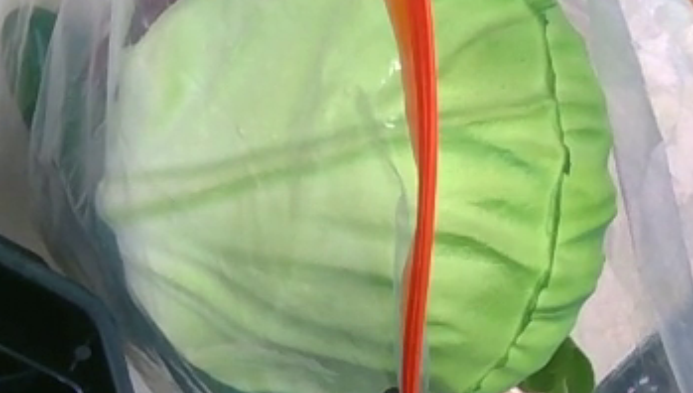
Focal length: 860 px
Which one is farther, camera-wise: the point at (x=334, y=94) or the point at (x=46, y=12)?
point at (x=46, y=12)
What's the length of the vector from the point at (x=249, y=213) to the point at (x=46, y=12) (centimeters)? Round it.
17
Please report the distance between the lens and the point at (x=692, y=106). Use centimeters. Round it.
38
